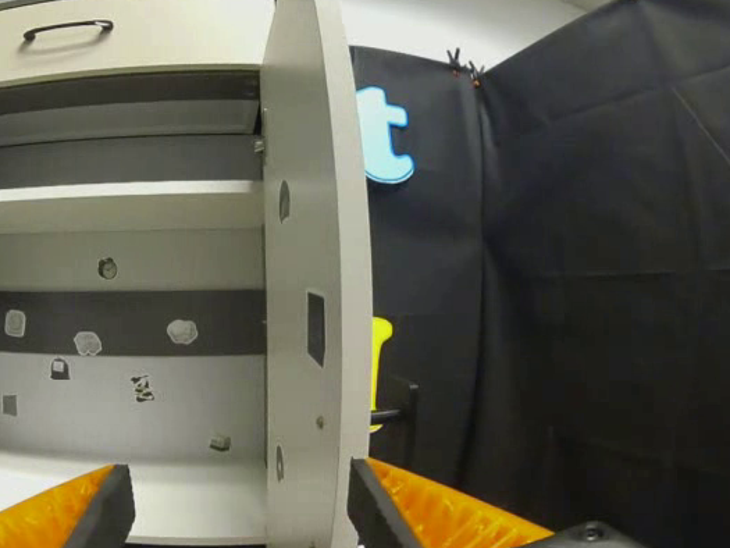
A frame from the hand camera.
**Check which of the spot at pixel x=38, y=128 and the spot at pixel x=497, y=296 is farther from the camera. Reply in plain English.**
Given the spot at pixel x=38, y=128 and the spot at pixel x=497, y=296, the farther one from the lens is the spot at pixel x=497, y=296.

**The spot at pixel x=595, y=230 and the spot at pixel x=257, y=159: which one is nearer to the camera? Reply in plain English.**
Between the spot at pixel x=595, y=230 and the spot at pixel x=257, y=159, the lens is nearest to the spot at pixel x=257, y=159.

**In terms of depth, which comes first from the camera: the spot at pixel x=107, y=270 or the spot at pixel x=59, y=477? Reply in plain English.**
Of the two, the spot at pixel x=107, y=270 and the spot at pixel x=59, y=477, the one nearest the camera is the spot at pixel x=59, y=477.

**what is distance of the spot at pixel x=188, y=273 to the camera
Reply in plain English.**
The estimated depth of the spot at pixel x=188, y=273 from the camera is 0.212 metres.

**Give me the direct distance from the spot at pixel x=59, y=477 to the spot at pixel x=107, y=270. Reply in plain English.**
The straight-line distance between the spot at pixel x=59, y=477 and the spot at pixel x=107, y=270 is 0.122 metres.

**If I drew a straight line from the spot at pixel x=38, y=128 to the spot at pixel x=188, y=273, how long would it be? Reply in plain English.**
The Euclidean distance from the spot at pixel x=38, y=128 to the spot at pixel x=188, y=273 measures 0.113 metres.

